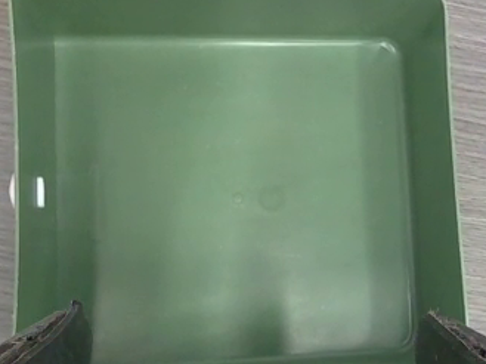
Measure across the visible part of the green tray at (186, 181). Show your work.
Actual size ~ 19.5 cm
Endpoints: (15, 184), (453, 178)
Size in pixels = sqrt((453 - 15)**2 + (184 - 178)**2) = 438 px
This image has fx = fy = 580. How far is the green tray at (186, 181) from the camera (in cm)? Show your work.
Distance = focal length * actual size / size in pixels = 580 * 19.5 / 438 = 25.8 cm
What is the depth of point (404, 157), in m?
0.320
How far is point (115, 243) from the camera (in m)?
0.303
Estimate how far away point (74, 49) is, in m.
0.308
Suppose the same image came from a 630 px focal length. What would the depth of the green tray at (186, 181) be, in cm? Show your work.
Distance = focal length * actual size / size in pixels = 630 * 19.5 / 438 = 28.0 cm
